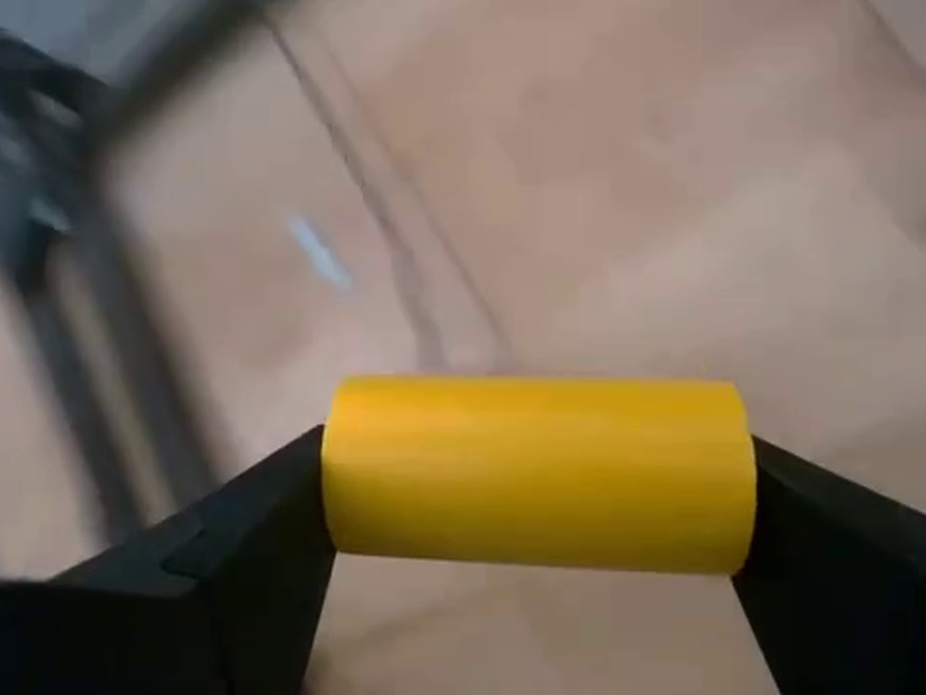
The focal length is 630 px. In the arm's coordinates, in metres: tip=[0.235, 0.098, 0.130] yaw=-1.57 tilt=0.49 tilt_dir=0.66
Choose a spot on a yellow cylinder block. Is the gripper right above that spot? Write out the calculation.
Yellow cylinder block: at (537, 473)
Spot straight below the gripper: (517, 463)
Offset right in the image: about 0.008 m
Offset up in the image: about 0.002 m
Image right, in the arm's axes = (cos(yaw), sin(yaw)) = (cos(-1.57), sin(-1.57)) = (0.001, -1.000)
Image up, in the arm's axes = (-sin(yaw), cos(yaw)) = (1.000, 0.001)
Move = offset right * image right + offset up * image up = 0.008 * (0.001, -1.000) + 0.002 * (1.000, 0.001) = (0.002, -0.008) m
Target = tip + move = (0.235, 0.098) + (0.002, -0.008) = (0.237, 0.090) m
Distance to move = sqrt(0.002^2 + (-0.008)^2) = 0.008 m
Lined up (within 0.02 m)? 0.008 < 0.02, so yes
